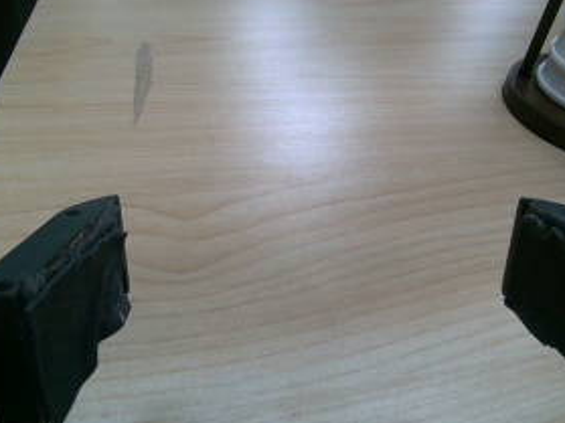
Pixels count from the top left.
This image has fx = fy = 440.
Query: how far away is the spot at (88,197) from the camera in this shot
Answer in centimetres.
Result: 17.1 centimetres.
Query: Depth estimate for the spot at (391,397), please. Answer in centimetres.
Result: 12.4 centimetres.
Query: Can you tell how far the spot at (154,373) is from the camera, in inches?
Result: 4.9 inches.
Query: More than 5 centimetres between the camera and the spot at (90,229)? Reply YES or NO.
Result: YES.
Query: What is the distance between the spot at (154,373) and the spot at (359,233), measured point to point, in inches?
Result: 3.5 inches.
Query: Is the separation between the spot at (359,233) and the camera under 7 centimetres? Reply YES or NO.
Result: NO.
